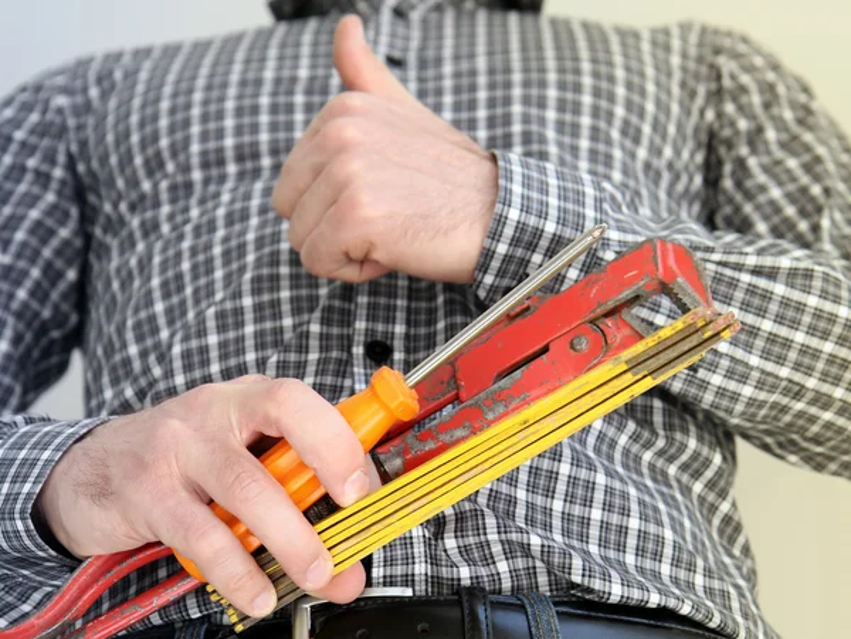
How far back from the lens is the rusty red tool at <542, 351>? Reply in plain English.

Seen from the camera, the rusty red tool at <542, 351> lies at a depth of 53.9 centimetres.

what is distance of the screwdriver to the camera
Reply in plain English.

The estimated depth of the screwdriver from the camera is 51.1 centimetres.

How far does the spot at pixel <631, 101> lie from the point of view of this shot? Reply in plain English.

The range from the camera to the spot at pixel <631, 101> is 78.0 centimetres.

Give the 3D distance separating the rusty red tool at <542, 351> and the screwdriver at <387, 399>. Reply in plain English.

The distance separating the rusty red tool at <542, 351> and the screwdriver at <387, 399> is roughly 7.1 centimetres.

